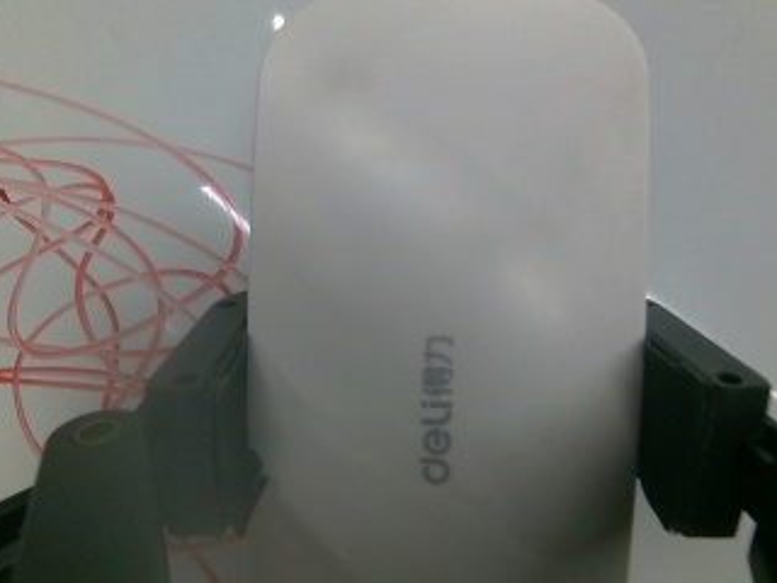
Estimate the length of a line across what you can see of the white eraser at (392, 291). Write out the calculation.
Actual size ≈ 5.9 cm
Edges: (251, 291), (644, 291)
Size in pixels = 644 - 251 = 393 px
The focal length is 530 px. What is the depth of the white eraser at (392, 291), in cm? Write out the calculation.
Distance = focal length * actual size / size in pixels = 530 * 5.9 / 393 = 8.0 cm
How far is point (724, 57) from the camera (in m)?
0.115
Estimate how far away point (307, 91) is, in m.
0.079
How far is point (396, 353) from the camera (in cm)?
7.8
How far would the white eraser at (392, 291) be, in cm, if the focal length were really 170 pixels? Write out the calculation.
Distance = focal length * actual size / size in pixels = 170 * 5.9 / 393 = 2.6 cm
